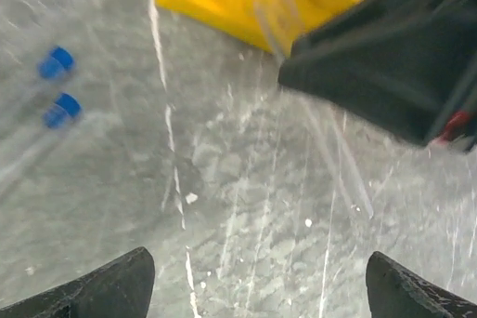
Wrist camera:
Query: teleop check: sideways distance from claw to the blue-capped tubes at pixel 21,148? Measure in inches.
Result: Left 5.1 inches
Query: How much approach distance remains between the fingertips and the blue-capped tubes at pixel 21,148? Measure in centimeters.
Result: 7.9 centimeters
